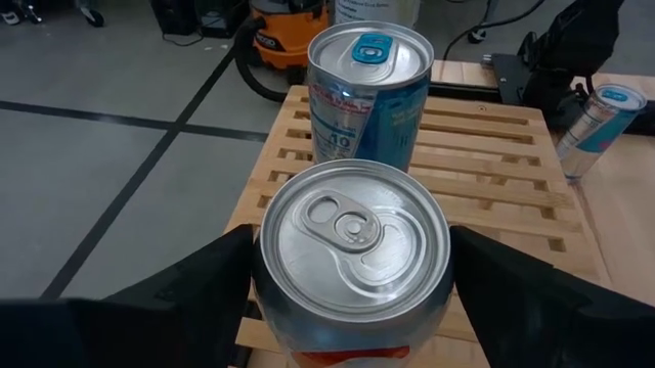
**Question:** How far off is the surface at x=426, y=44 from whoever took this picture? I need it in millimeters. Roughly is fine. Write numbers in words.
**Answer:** One hundred thirty-seven millimetres

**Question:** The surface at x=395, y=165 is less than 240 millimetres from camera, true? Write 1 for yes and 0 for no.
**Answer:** 1

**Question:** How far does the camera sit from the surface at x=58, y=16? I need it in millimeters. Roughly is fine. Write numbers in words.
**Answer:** Two thousand nine hundred forty-eight millimetres

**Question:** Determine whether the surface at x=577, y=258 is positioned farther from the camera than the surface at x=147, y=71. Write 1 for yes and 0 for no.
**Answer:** 0

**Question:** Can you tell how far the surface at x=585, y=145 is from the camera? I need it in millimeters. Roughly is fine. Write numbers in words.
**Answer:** Four hundred twenty-three millimetres

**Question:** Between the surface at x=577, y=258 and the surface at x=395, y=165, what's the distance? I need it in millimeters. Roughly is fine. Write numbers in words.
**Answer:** One hundred sixty-one millimetres

